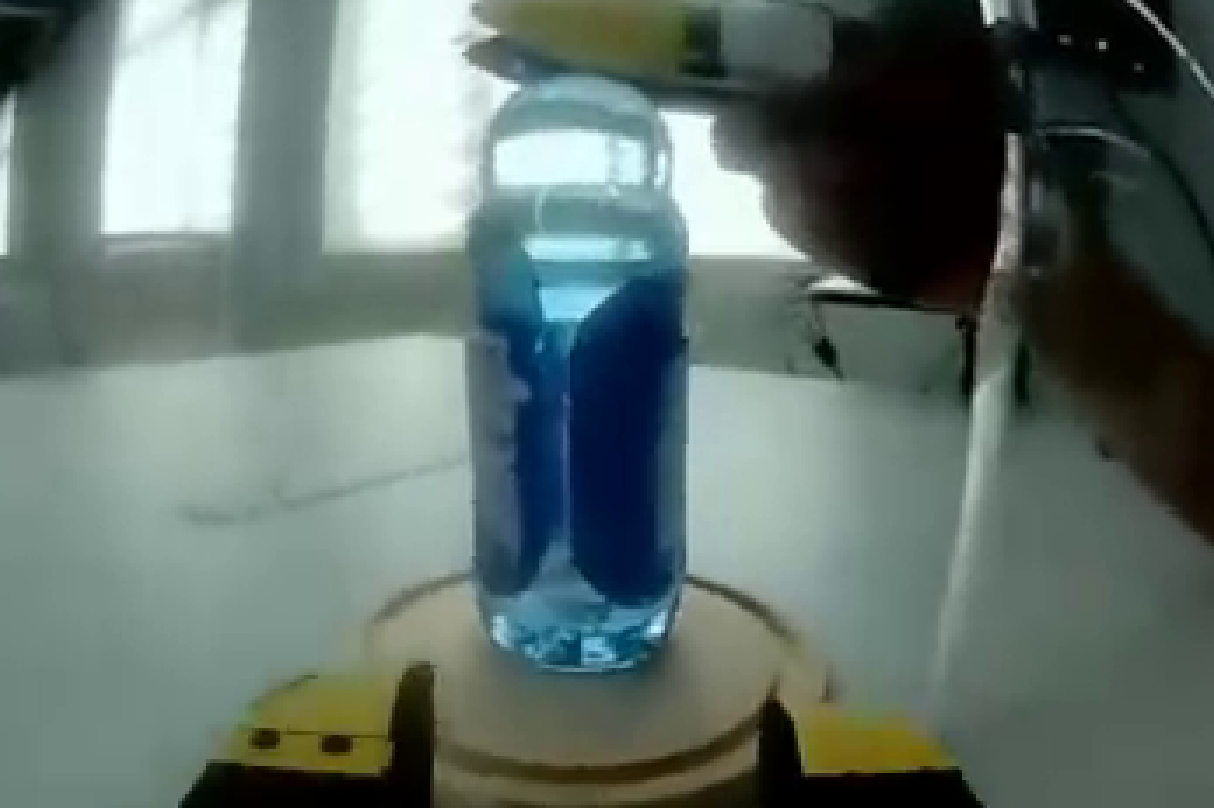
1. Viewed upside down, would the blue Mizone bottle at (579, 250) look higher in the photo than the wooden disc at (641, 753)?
no
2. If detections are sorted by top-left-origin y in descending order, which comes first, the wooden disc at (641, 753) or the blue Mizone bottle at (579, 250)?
the wooden disc
